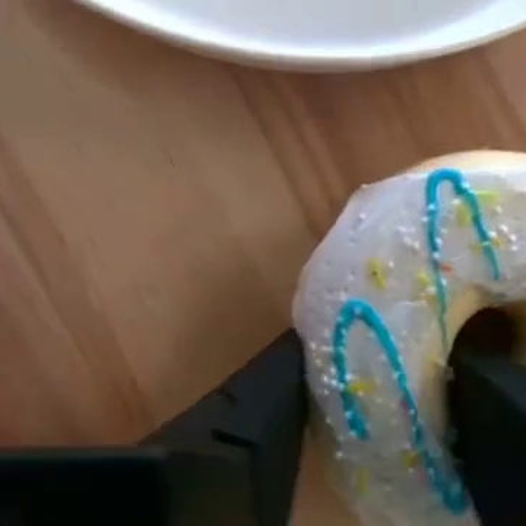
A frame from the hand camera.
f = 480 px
### How far must the end effector move forward until its tips are level with the white plate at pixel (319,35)?
1.0 cm from the fingertips.

### Is the arm lined up on the white plate, give or take 3 cm? Reply YES or NO.
NO

### From the wrist camera's point of view, how high or low is the sprinkled donut relative to the gripper's aim?
Jog 3.4 cm up.

### For the sprinkled donut, what's the left/right correction for the gripper?
I'd say 1.8 cm right.

